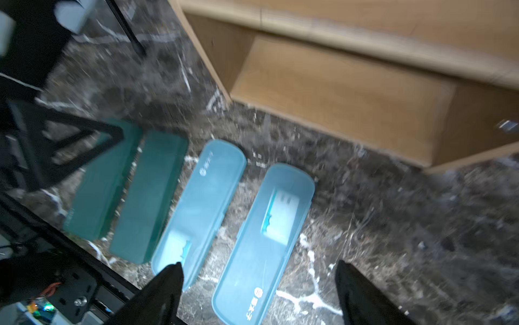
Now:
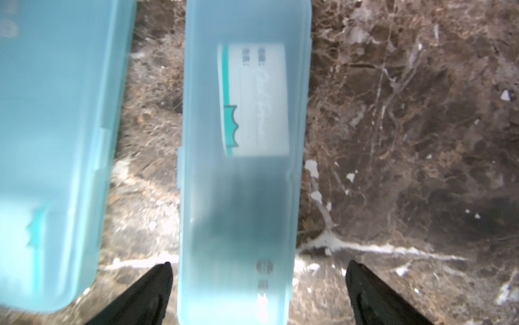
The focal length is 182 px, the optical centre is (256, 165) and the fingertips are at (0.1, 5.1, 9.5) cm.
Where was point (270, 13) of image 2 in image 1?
[296, 184]
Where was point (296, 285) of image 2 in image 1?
[294, 320]
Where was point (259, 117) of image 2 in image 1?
[279, 223]
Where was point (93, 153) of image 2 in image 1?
[216, 223]
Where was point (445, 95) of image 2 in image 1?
[386, 236]
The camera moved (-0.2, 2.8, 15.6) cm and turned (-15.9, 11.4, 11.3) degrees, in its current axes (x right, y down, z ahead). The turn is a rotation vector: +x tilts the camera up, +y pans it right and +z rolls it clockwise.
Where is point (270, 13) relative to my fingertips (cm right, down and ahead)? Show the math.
Match in image 1: (296, 184)
Lens distortion: small, but non-square pixels can throw off triangulation
Depth ~ 10.2 cm
Right of the camera ~ 0.7 cm
Down from the camera ~ -7.9 cm
Offset = (right, down, depth) - fingertips = (0.7, -7.9, 10.2) - (0.1, 5.1, 9.5) = (0.6, -13.0, 0.7) cm
Would closing now pinch that exact spot? no
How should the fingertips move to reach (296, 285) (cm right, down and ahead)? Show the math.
Match in image 1: (294, 320)
Lens distortion: small, but non-square pixels can throw off triangulation
Depth ~ 13.4 cm
Right of the camera ~ 2.9 cm
Down from the camera ~ 8.2 cm
Offset = (right, down, depth) - fingertips = (2.9, 8.2, 13.4) - (0.1, 5.1, 9.5) = (2.8, 3.1, 3.9) cm
Would closing now pinch that exact spot? no
